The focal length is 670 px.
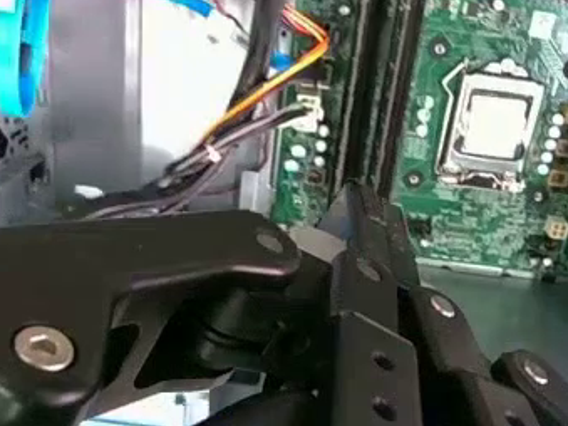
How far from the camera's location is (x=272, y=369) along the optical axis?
0.118m

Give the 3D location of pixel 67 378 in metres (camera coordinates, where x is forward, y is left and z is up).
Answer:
(0.071, 0.023, -0.018)

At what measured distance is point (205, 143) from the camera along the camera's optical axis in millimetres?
374

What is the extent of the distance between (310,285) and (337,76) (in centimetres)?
27.6

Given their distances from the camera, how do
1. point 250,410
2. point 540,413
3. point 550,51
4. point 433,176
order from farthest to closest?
point 433,176 → point 550,51 → point 540,413 → point 250,410

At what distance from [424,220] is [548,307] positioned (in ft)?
0.306

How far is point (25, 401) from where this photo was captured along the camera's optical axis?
0.068 m

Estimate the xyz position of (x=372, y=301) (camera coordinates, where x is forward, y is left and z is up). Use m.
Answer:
(0.112, -0.015, -0.015)

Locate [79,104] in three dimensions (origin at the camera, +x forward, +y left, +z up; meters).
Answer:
(0.423, 0.126, 0.066)

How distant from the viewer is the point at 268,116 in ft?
1.219

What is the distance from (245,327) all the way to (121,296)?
0.033m

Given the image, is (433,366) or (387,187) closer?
(433,366)

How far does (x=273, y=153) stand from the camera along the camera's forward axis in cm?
40.8

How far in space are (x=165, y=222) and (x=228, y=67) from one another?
0.311 meters

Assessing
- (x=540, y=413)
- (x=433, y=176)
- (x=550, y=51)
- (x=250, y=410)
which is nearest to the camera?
(x=250, y=410)

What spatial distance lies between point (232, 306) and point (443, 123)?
300mm

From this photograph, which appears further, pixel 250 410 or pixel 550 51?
pixel 550 51

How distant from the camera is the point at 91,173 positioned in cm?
43.9

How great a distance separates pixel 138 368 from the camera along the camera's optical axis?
0.334 feet

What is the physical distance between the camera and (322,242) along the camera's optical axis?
13.8cm

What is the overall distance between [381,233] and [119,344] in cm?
7.3

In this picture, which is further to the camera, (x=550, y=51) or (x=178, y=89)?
(x=178, y=89)

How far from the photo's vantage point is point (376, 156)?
1.294ft
